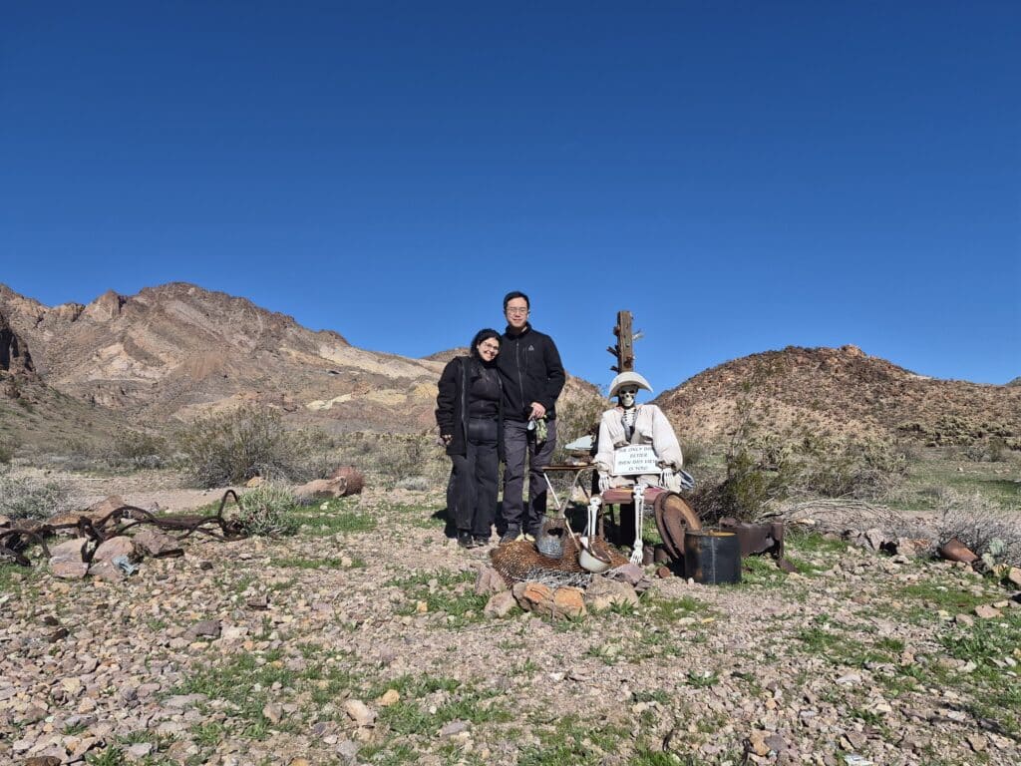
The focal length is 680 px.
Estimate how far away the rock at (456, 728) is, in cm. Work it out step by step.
Endpoints: (439, 732), (469, 726)
True span ≈ 8.1 cm
Span in the image = sqrt((469 - 439)^2 + (732 - 726)^2) = 31 px
Distance = focal length * true span / span in the image = 680 * 8.1 / 31 = 177.7 cm
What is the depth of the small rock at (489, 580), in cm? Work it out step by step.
Endpoints: (474, 587), (507, 587)
True span ≈ 16.4 cm
Span in the image = 507 - 474 = 33 px
Distance = focal length * true span / span in the image = 680 * 16.4 / 33 = 337.9 cm
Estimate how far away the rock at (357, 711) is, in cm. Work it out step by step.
Endpoints: (346, 700), (373, 726)
True span ≈ 10.3 cm
Span in the image = sqrt((373 - 346)^2 + (726 - 700)^2) = 37 px
Distance = focal length * true span / span in the image = 680 * 10.3 / 37 = 189.3 cm
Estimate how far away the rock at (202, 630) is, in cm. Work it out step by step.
Endpoints: (187, 629), (221, 628)
True span ≈ 13.1 cm
Span in the image = sqrt((221 - 187)^2 + (629 - 628)^2) = 34 px
Distance = focal length * true span / span in the image = 680 * 13.1 / 34 = 262.0 cm
